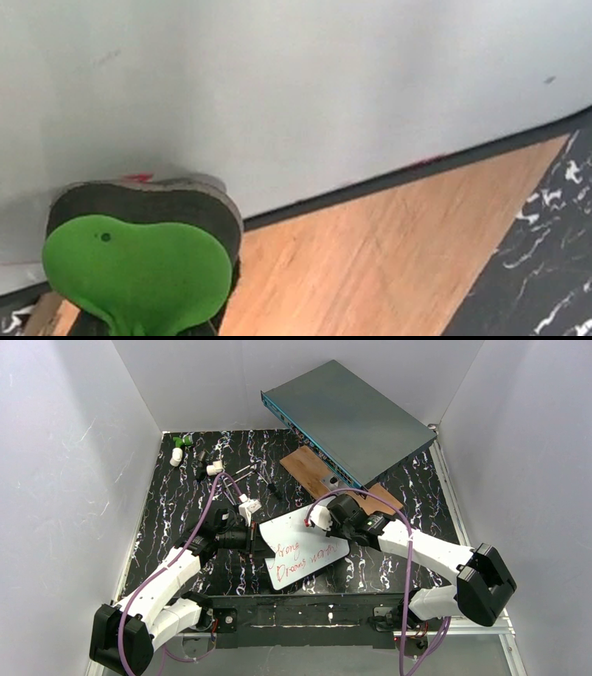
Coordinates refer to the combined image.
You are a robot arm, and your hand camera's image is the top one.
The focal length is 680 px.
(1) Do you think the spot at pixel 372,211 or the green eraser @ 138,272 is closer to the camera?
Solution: The green eraser @ 138,272.
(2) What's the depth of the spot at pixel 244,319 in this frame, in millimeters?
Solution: 271 millimeters.
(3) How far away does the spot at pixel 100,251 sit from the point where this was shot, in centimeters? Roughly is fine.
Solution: 12 centimeters.
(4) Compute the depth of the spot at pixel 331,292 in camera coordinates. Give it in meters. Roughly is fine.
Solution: 0.30 meters.
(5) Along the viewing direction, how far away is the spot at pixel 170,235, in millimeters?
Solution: 117 millimeters.
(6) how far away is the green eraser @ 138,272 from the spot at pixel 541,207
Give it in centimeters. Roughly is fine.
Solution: 34 centimeters.
